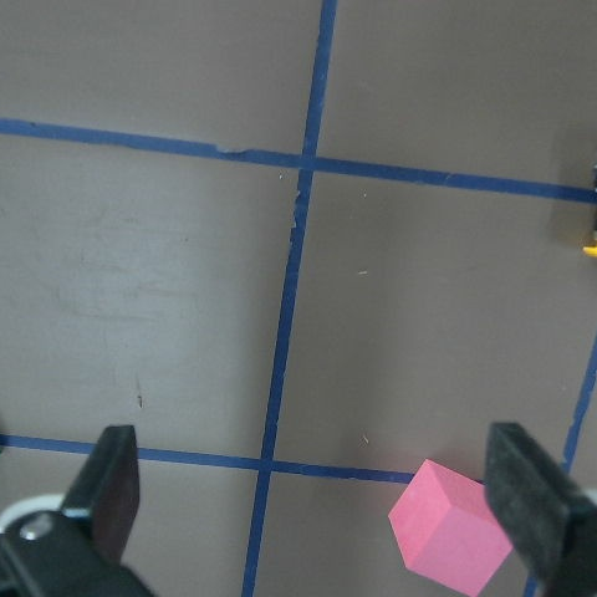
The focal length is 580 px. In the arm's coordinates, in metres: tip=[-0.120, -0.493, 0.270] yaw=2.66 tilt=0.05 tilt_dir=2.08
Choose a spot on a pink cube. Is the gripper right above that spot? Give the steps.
Pink cube: pixel (453, 541)
Going straight down, the gripper lands at: (278, 264)
Gap right in the picture ≈ 0.118 m
Gap up in the picture ≈ -0.187 m
Picture right, in the arm's axes = (cos(yaw), sin(yaw)) = (cos(2.66), sin(2.66)) = (-0.886, 0.463)
Picture up, in the arm's axes = (-sin(yaw), cos(yaw)) = (-0.463, -0.886)
Move = gap right × picture right + gap up × picture up = 0.118 × (-0.886, 0.463) + (-0.187) × (-0.463, -0.886) = (-0.018, 0.220) m
Goal = tip + move = (-0.120, -0.493) + (-0.018, 0.220) = (-0.138, -0.273) m
Distance to move = √((-0.018)² + 0.220²) = 0.221 m
Lined up (within 0.02 m)? 0.221 ≥ 0.02, so no
